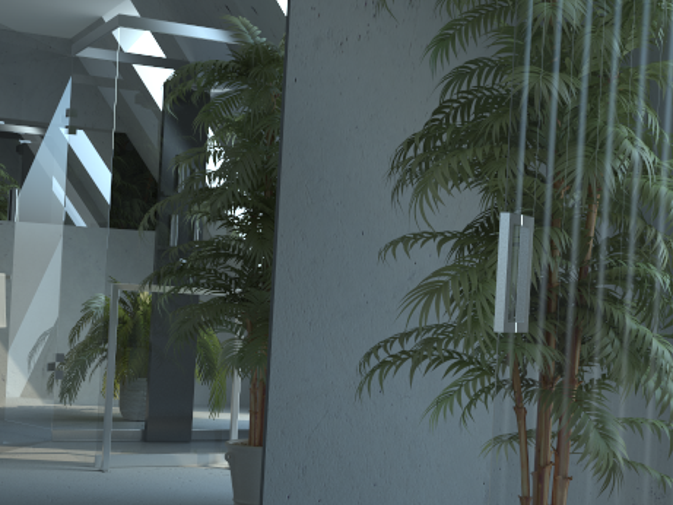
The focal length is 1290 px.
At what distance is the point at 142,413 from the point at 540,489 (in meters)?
2.50

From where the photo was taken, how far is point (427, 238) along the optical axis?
316 centimetres

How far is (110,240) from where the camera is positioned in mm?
3913

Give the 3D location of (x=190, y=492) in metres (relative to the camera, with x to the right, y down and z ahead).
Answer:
(-0.44, 0.73, 4.00)

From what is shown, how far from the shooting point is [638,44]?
1569 mm

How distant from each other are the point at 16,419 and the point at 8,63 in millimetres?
1012

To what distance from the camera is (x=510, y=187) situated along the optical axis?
1651mm

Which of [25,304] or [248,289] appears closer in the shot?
[25,304]

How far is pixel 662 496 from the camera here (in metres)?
1.52

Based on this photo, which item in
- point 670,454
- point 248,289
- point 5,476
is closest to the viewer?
point 670,454

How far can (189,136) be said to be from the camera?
4.01 m

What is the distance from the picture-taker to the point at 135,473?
394 cm

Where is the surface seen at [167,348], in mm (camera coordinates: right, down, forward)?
(-507, 290, 3977)

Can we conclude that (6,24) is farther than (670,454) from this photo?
Yes

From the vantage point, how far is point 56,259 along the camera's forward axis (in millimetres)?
3853

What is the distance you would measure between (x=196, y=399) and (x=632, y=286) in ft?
8.56

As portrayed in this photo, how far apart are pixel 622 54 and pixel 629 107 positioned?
0.22ft

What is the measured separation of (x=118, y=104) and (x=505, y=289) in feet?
8.25

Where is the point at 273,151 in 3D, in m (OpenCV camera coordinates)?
(-0.19, -0.32, 4.11)

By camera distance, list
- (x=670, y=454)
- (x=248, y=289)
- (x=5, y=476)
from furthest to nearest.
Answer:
(x=248, y=289) > (x=5, y=476) > (x=670, y=454)

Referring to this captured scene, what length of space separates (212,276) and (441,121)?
973mm

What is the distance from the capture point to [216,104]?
4041 mm

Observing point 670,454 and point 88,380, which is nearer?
point 670,454
